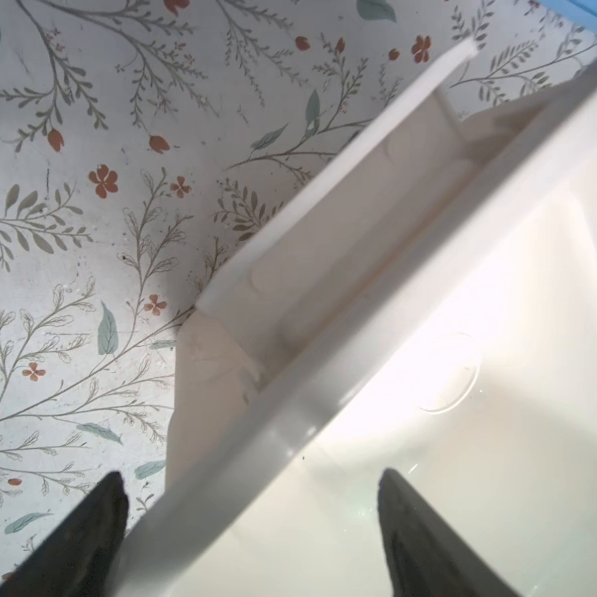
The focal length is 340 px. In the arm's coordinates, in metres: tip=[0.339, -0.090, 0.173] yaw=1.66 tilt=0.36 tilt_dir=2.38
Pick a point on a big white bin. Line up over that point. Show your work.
Big white bin: pixel (342, 362)
Going straight down, the gripper lands at: (187, 326)
Offset right in the image ≈ 0.018 m
Offset up in the image ≈ 0.042 m (measured in the arm's xy plane; from this camera angle, the point appears below the landing spot)
Image right, in the arm's axes = (cos(yaw), sin(yaw)) = (cos(1.66), sin(1.66)) = (-0.089, 0.996)
Image up, in the arm's axes = (-sin(yaw), cos(yaw)) = (-0.996, -0.089)
Move = offset right × image right + offset up × image up = 0.018 × (-0.089, 0.996) + 0.042 × (-0.996, -0.089) = (-0.043, 0.014) m
Target = tip + move = (0.339, -0.090) + (-0.043, 0.014) = (0.296, -0.076) m
Length of the move = √((-0.043)² + 0.014²) = 0.045 m
Lined up before the move (within 0.02 m)? 0.045 ≥ 0.02, so no
